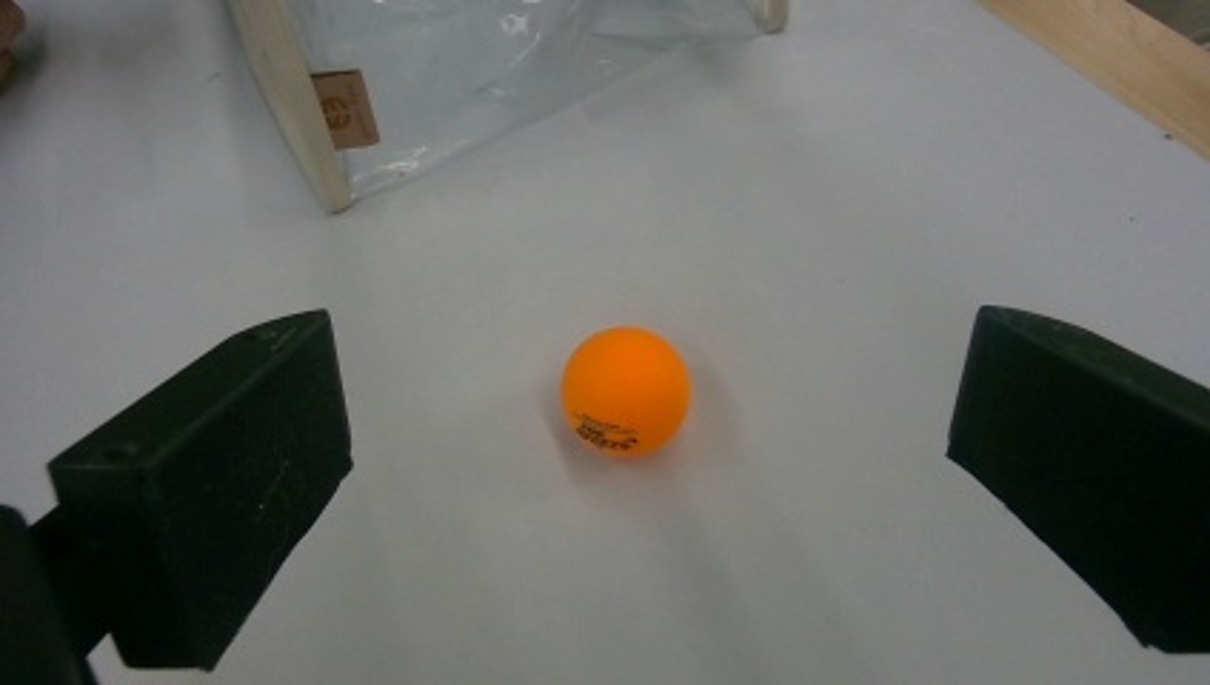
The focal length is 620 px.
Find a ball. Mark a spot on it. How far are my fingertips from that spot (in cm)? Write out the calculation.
Where the fingertips would meet: pixel (653, 378), depth ≈ 11.2 cm
Ball: pixel (623, 392), depth ≈ 17.6 cm
Ahead = object depth - fingertip depth = 17.6 - 11.2 = 6.4 cm
Right of the fingertips ≈ -0.3 cm
Down from the fingertips ≈ 0.8 cm
Total distance = √(ahead² + right² + down²) = √(6.4² + (-0.3)² + 0.8²) = 6.5 cm
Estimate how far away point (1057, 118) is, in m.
0.270
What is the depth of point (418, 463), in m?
0.204
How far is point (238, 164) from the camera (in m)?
0.278
